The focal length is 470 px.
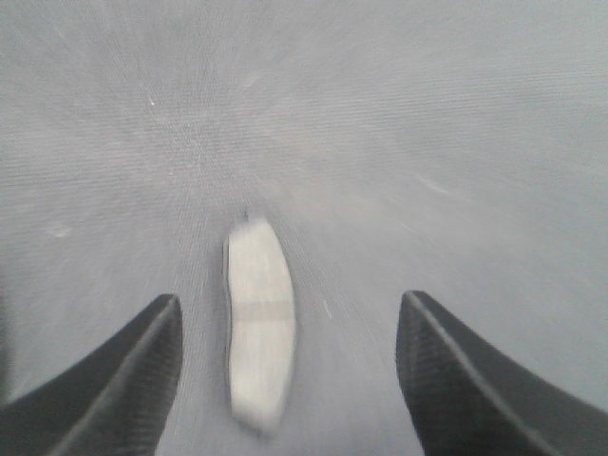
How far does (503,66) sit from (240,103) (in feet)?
0.63

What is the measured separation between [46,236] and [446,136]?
9.84 inches

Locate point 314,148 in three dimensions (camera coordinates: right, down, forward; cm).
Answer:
(1.4, -3.7, 29.3)

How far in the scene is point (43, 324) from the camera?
24.0 centimetres

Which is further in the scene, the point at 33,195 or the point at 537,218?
the point at 537,218

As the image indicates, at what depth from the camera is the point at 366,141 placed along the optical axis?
301 mm

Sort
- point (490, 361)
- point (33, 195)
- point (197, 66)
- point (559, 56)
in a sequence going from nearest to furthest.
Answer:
point (490, 361)
point (33, 195)
point (197, 66)
point (559, 56)

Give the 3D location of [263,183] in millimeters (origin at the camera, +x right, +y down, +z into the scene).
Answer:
(-17, -14, 281)

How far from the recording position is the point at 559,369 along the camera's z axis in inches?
11.33

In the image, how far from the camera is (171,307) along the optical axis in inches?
4.37

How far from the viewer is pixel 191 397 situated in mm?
245

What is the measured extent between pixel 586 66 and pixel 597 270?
0.508ft

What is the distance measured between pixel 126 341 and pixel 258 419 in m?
0.18

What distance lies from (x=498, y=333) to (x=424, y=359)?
21.3cm

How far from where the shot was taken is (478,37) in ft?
1.11

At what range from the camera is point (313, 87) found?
0.30 meters

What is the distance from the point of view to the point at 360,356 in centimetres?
26.7

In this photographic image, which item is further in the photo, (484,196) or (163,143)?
(484,196)

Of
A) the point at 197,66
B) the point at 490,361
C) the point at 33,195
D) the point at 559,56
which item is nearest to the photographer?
the point at 490,361

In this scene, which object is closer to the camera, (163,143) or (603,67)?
(163,143)

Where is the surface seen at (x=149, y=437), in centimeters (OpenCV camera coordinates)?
(-2.8, 4.6, 9.4)

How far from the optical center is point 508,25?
0.35m

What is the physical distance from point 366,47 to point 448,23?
0.07 meters
